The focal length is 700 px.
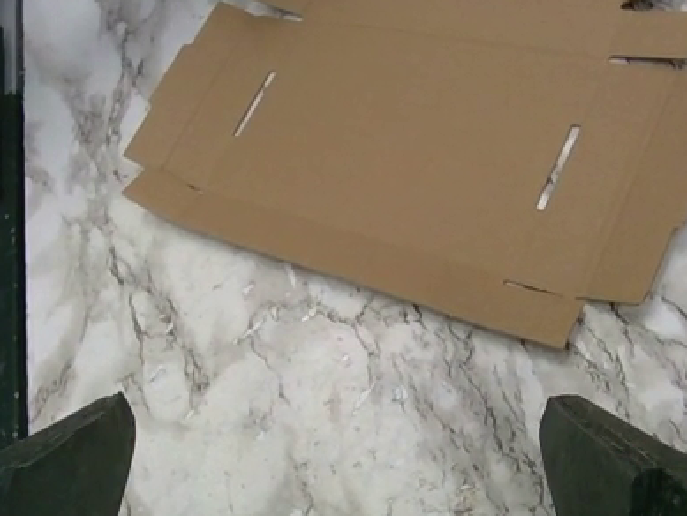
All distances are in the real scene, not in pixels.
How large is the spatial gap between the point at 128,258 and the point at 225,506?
6.69 inches

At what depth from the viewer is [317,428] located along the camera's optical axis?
0.327 m

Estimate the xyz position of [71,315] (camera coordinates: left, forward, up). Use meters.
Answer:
(0.163, 0.421, -0.035)

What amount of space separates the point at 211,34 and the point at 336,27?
0.297 feet

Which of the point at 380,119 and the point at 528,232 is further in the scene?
the point at 380,119

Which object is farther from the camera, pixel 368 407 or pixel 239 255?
pixel 239 255

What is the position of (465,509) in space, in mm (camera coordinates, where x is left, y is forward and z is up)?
(-52, 285, -107)

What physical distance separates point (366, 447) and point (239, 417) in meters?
0.071

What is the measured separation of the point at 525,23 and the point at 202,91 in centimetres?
20.2

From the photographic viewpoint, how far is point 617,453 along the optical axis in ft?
0.344

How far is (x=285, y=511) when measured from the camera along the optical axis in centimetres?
31.4

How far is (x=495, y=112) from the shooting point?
373 millimetres

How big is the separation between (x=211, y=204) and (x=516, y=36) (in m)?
0.195

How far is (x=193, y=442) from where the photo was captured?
0.349 m

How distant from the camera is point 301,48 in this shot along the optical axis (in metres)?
0.451

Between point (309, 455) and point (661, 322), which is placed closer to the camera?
point (661, 322)

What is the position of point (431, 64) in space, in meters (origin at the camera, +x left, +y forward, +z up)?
(-0.050, 0.405, 0.109)

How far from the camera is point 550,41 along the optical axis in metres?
0.381

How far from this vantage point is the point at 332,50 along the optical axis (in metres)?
0.439

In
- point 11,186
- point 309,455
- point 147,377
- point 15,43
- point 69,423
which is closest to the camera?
point 69,423

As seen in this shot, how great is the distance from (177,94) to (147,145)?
0.042 metres

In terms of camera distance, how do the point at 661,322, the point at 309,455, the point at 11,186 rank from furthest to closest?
1. the point at 11,186
2. the point at 309,455
3. the point at 661,322

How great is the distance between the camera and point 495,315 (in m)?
0.318
